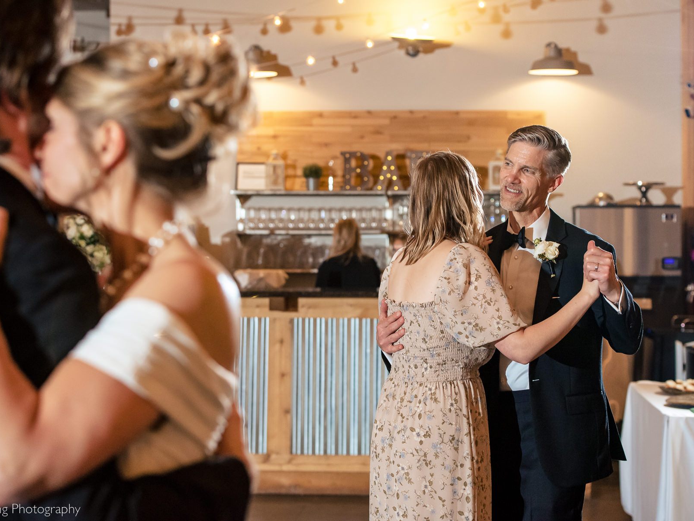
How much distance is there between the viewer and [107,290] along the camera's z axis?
88cm

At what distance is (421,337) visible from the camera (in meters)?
2.09

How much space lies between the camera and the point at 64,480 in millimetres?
725

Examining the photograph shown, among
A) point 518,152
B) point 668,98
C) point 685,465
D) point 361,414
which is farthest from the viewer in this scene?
point 668,98

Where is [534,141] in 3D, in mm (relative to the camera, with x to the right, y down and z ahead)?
(654, -415, 2369)

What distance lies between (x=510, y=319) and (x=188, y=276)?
1.32 meters

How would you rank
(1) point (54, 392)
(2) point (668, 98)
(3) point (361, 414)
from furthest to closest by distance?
(2) point (668, 98) → (3) point (361, 414) → (1) point (54, 392)

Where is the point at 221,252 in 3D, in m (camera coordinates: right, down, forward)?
(-1.38, -0.09, 7.47)

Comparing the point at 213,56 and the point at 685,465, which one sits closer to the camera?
the point at 213,56

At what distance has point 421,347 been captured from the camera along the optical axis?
210 centimetres

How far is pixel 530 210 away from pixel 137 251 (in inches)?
70.8

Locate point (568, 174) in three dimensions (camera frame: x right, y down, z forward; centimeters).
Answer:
(235, -91, 721)

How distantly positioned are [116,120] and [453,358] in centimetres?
149

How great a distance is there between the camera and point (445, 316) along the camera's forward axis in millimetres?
2012

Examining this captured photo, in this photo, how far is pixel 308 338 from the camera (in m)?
4.43

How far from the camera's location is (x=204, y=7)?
24.7 feet

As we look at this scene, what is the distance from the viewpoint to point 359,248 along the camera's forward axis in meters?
5.99

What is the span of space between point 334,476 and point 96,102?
156 inches

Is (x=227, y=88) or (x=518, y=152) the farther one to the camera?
(x=518, y=152)

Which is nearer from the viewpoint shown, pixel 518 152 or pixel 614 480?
pixel 518 152

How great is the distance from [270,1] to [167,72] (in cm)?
718

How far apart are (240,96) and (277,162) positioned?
637cm

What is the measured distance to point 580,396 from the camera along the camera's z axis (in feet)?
7.14
